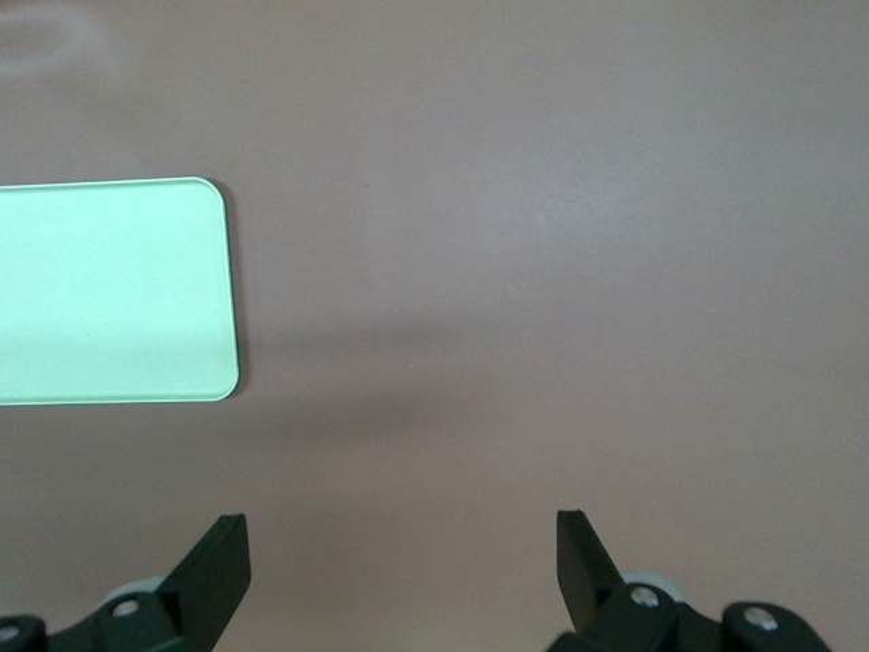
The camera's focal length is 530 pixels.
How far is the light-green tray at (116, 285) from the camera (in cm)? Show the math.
True size ≈ 26.6 cm
Edges: (115, 182), (119, 401)
Size in the image = √((119 - 115)² + (401 - 182)²) = 219 px
Distance from the camera = focal length · true size / size in the image = 530 · 26.6 / 219 = 64.4 cm
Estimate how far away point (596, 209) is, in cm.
58.7
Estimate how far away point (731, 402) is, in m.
0.607
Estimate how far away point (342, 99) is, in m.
0.588
